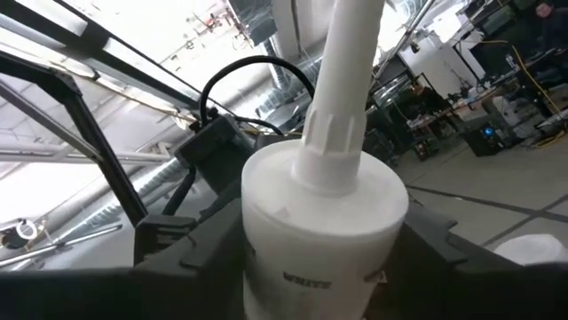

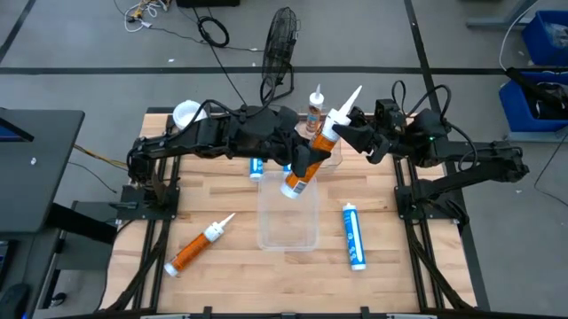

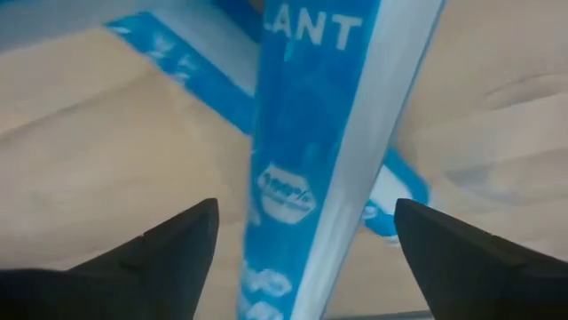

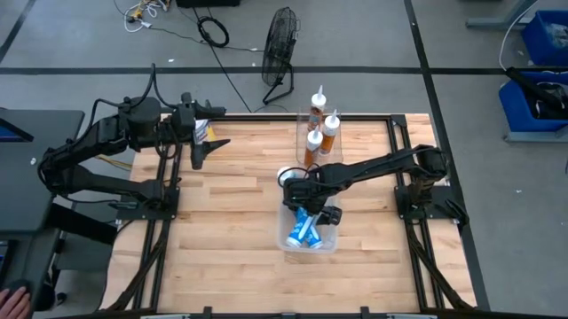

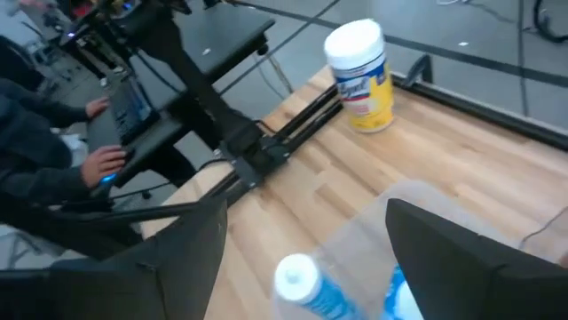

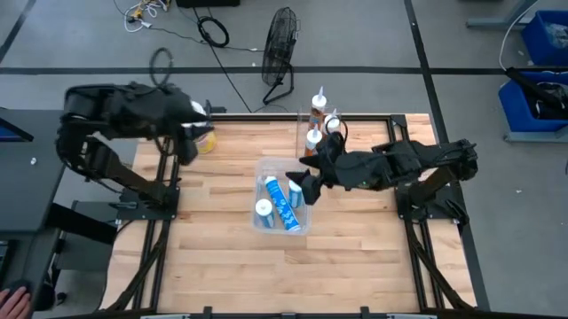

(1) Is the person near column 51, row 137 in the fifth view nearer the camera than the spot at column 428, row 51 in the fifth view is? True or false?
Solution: true
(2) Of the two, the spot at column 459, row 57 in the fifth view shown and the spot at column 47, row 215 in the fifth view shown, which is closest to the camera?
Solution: The spot at column 47, row 215 in the fifth view shown is in front.
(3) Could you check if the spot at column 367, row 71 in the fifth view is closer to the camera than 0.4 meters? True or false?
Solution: false
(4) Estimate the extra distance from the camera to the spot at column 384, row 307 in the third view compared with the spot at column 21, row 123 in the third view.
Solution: The gap is 0.10 meters.
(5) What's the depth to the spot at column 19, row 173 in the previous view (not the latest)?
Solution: 0.80 meters or so.
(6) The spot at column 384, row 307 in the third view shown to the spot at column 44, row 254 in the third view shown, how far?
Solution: I get 0.34 meters.
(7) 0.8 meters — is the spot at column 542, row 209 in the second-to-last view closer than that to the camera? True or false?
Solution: true
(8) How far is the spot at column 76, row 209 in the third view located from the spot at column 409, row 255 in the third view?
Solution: They're about 0.25 meters apart.
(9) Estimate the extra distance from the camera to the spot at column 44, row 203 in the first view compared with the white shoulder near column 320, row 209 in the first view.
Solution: The spot at column 44, row 203 in the first view is 4.01 meters farther back.
